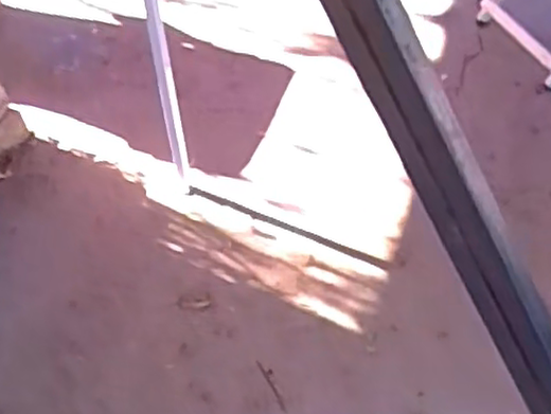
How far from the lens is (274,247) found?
172.9 centimetres

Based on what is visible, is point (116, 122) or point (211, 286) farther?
point (116, 122)

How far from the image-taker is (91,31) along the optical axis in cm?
222.1

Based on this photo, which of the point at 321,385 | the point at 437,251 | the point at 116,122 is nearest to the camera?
the point at 321,385

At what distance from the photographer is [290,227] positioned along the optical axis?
1755 millimetres

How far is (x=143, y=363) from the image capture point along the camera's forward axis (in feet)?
5.181

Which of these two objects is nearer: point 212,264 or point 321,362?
point 321,362

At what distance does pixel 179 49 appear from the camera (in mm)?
2072

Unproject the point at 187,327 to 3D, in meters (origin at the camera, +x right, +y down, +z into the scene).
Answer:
(-0.192, 0.259, 1.610)

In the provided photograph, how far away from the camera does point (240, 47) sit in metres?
2.190

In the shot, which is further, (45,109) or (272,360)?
(45,109)

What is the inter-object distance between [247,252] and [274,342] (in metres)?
0.245

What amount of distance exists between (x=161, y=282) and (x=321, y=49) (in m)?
0.860

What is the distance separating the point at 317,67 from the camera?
2.060m

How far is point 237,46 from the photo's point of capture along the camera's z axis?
86.36 inches

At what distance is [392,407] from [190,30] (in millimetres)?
1324

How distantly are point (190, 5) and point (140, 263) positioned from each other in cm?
91.5

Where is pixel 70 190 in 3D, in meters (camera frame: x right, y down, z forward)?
(-0.536, -0.043, 1.904)

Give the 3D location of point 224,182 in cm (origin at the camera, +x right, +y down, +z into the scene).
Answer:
(-12.8, -6.0, 184.5)

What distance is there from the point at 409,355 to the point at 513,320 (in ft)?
3.650

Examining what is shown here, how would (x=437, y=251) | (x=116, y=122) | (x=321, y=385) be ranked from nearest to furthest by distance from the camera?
(x=321, y=385) < (x=437, y=251) < (x=116, y=122)

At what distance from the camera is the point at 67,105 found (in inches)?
79.35

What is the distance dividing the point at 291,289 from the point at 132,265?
15.28 inches
